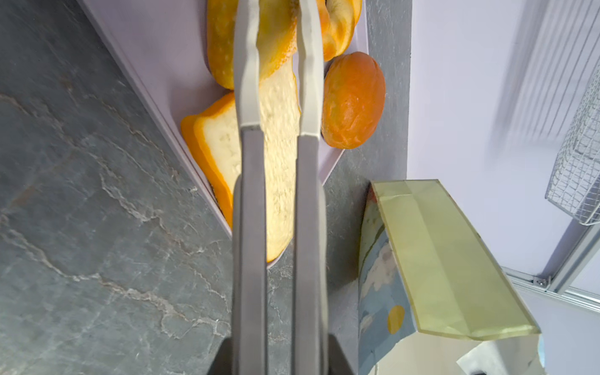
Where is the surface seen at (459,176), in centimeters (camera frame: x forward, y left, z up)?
(76.8, -39.7, 2.6)

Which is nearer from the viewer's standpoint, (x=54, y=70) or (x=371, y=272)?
(x=54, y=70)

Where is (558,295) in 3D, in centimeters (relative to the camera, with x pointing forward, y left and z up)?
(84.4, -69.3, -27.4)

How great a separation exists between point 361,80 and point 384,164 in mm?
317

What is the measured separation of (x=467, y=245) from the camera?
378 millimetres

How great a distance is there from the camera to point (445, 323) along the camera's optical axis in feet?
0.980

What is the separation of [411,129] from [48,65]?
72.2cm

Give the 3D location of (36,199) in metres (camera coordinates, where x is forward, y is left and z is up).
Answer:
(0.111, 0.112, -0.005)

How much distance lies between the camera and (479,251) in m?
0.370

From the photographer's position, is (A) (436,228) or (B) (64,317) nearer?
(B) (64,317)

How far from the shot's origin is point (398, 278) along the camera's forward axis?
1.141ft

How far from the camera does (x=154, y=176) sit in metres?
0.157

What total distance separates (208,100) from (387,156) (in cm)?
46.0

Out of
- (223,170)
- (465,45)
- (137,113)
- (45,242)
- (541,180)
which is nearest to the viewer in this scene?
(45,242)

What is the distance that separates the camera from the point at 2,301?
0.107 metres

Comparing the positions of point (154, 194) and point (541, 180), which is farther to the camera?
point (541, 180)

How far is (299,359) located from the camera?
6.7 centimetres

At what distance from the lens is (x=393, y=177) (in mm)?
668

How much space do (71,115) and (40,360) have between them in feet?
0.358

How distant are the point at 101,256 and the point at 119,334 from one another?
0.050 metres

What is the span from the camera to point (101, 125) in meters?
0.128

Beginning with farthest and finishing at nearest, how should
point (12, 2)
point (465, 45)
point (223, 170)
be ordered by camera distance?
point (465, 45)
point (223, 170)
point (12, 2)

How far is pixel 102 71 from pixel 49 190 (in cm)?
5.5
